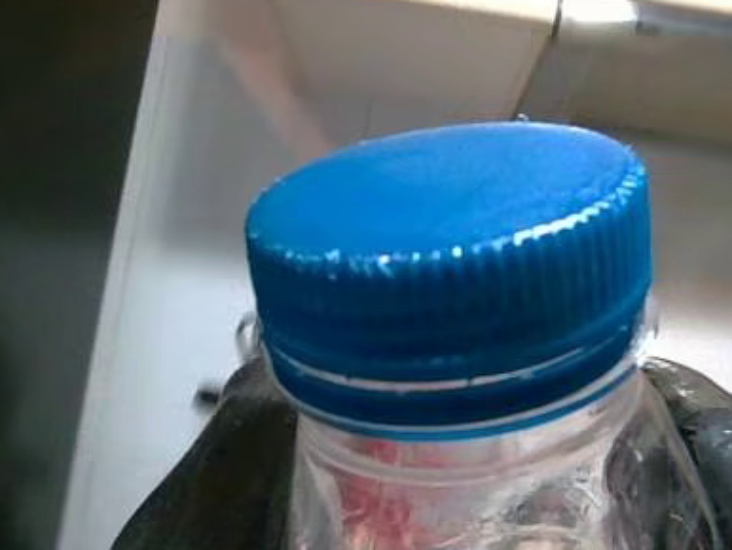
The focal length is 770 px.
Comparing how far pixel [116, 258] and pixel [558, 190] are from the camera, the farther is pixel [116, 258].
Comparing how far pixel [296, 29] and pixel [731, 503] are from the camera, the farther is pixel [296, 29].
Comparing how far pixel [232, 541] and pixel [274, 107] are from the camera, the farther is pixel [274, 107].
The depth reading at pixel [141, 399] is 0.999 m.
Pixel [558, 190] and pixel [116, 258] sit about 1.021 m from each other.
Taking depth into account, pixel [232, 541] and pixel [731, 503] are 0.042 m apart.
